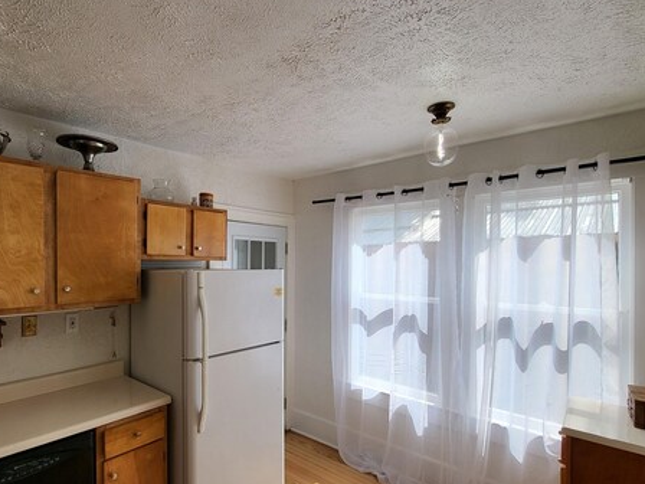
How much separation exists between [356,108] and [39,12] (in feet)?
4.64

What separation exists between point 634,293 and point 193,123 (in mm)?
2568

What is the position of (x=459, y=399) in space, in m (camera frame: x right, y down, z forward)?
(0.89, 1.07, 2.46)

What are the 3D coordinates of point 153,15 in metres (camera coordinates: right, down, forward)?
(-0.56, -0.74, 1.13)

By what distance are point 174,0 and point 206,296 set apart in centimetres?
132

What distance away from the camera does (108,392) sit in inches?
72.2

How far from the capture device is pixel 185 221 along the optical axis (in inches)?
90.7

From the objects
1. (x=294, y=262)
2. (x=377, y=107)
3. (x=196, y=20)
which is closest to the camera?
(x=196, y=20)

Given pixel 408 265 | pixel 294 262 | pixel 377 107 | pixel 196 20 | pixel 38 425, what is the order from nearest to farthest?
pixel 196 20 → pixel 38 425 → pixel 377 107 → pixel 408 265 → pixel 294 262

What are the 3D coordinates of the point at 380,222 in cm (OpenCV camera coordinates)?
(44, -15, 295)

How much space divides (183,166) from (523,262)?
238cm

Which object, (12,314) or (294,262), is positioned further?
(294,262)

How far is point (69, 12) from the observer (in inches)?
42.6

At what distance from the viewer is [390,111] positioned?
2039 mm

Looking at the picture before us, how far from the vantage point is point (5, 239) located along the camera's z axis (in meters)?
1.47

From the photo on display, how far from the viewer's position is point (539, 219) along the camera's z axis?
2.30 meters

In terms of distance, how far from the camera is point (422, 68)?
5.21 feet

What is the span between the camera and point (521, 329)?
2297 millimetres

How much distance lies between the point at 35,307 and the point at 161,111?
1.20 metres

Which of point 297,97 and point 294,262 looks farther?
point 294,262

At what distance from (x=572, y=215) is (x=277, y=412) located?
208 centimetres

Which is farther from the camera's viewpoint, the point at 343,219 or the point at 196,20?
the point at 343,219

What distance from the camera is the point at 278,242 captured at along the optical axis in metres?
3.34
